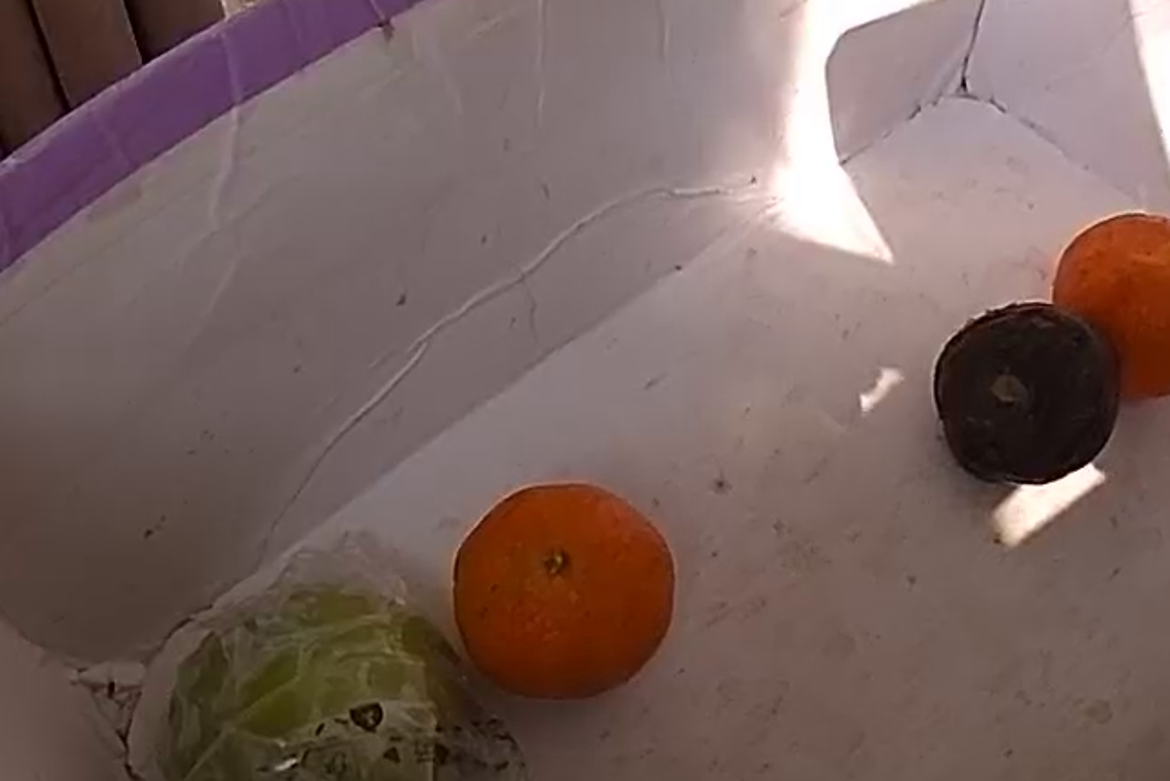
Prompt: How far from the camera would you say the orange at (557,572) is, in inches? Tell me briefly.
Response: The distance from the camera to the orange at (557,572) is 7.7 inches.

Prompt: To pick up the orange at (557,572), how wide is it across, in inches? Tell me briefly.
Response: The span of the orange at (557,572) from edge to edge is 1.6 inches.

